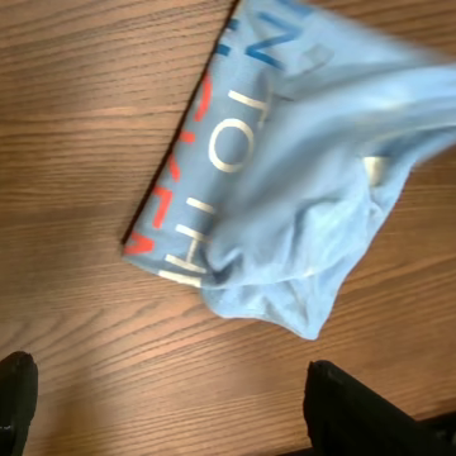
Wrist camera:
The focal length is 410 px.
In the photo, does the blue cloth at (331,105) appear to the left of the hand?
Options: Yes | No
No
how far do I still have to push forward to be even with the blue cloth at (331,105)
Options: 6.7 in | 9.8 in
9.8 in
